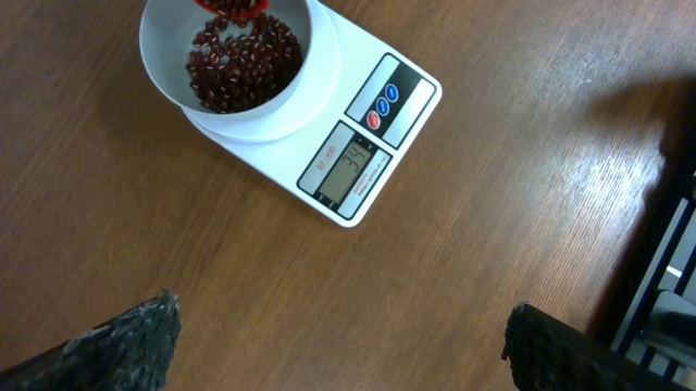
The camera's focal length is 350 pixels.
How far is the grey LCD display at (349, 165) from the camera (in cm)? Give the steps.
Physical size ≈ 5.2 cm
Edge pixels: (328, 197), (362, 147)
Apparent size = √((362 - 328)² + (197 - 147)²) = 60 px
Depth = focal length × physical size / apparent size = 350 × 5.2 / 60 = 30.3 cm
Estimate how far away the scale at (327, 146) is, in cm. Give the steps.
Physical size ≈ 15.3 cm
Edge pixels: (265, 175), (362, 30)
Apparent size = √((362 - 265)² + (175 - 30)²) = 174 px
Depth = focal length × physical size / apparent size = 350 × 15.3 / 174 = 30.8 cm
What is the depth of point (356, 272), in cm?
30.9
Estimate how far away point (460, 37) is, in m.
0.33
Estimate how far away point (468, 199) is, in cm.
31.6
